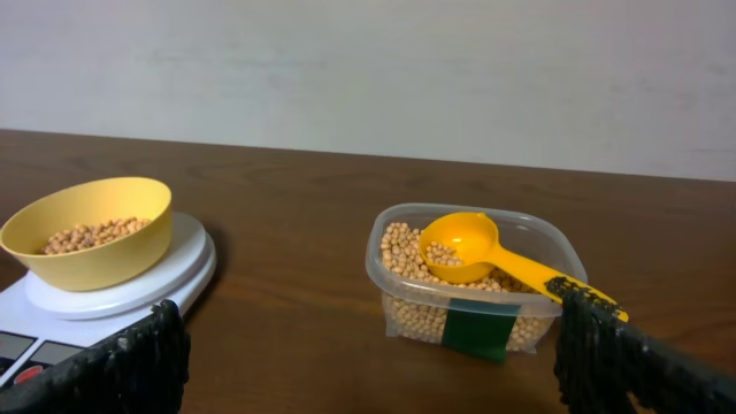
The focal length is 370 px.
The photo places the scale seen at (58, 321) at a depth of 11.0 inches.
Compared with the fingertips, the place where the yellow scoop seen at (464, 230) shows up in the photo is higher.
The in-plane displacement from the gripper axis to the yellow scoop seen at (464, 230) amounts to 3.3 inches right and 3.3 inches down.
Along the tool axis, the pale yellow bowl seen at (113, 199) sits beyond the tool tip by 9.6 inches.
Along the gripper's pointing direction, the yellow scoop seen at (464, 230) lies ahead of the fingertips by 8.4 inches.
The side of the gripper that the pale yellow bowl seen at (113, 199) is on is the left.
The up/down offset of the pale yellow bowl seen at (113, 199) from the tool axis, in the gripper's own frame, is 2.7 inches down.
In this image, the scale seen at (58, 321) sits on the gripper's left.
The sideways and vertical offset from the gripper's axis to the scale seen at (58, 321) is 9.1 inches left and 4.9 inches down.
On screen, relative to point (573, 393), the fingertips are higher.
